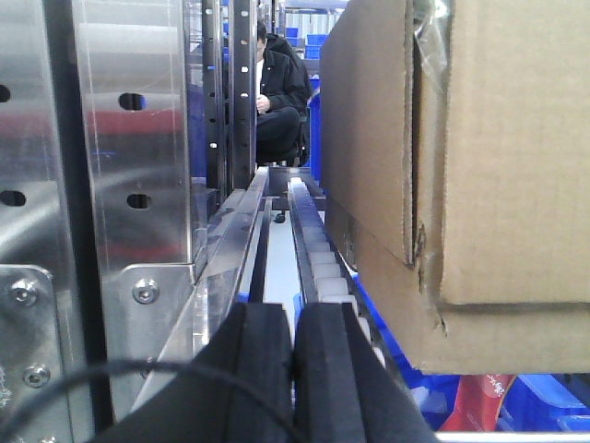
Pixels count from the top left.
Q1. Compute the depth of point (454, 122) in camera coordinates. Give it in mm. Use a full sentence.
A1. Measured from the camera, point (454, 122) is 188 mm away.

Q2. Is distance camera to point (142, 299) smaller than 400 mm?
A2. yes

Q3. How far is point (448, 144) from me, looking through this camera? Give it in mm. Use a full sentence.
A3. The photo places point (448, 144) at a depth of 191 mm.

